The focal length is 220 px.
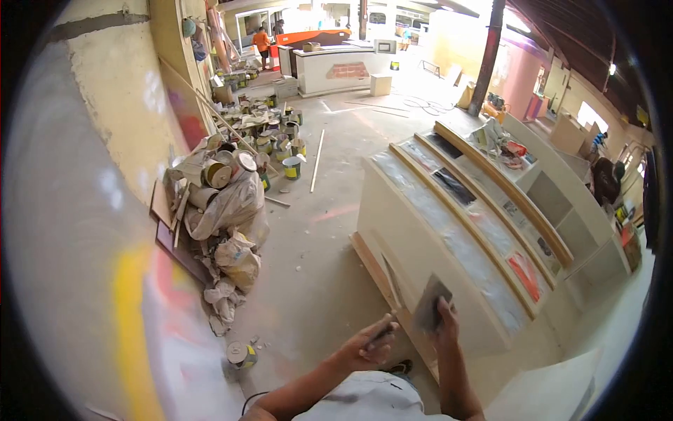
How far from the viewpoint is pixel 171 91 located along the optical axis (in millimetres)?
1360

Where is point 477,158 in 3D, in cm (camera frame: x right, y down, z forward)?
(83.4, -25.2, 102.2)

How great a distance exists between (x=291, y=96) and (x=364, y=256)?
3.375 meters

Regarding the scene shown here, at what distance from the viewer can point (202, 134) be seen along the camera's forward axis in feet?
6.177

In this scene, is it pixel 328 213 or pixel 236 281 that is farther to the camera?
pixel 328 213

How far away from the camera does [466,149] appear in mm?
1083

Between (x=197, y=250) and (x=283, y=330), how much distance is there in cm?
80.7

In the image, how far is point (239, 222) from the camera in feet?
4.313

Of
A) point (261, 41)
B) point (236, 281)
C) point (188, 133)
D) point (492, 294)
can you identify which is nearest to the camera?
point (492, 294)

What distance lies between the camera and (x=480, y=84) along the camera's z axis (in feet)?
10.129

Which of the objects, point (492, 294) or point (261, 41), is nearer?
point (492, 294)

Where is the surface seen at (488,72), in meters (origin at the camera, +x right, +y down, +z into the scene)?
(2.985, -2.493, 2.763)

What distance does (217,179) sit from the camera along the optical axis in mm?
1172

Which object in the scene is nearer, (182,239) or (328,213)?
(182,239)

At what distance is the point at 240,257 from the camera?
1.325 meters

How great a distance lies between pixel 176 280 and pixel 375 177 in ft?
4.182

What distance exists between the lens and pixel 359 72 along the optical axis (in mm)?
3723

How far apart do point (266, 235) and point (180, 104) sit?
153.3 cm

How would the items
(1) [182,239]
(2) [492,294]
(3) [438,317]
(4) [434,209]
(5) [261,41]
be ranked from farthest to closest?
(5) [261,41] > (1) [182,239] > (4) [434,209] > (2) [492,294] > (3) [438,317]

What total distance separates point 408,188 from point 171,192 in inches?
59.96

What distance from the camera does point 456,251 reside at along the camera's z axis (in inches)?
30.37

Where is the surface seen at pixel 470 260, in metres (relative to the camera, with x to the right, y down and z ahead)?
(0.563, 0.243, 0.730)

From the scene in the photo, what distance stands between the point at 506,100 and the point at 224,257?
5.731 m
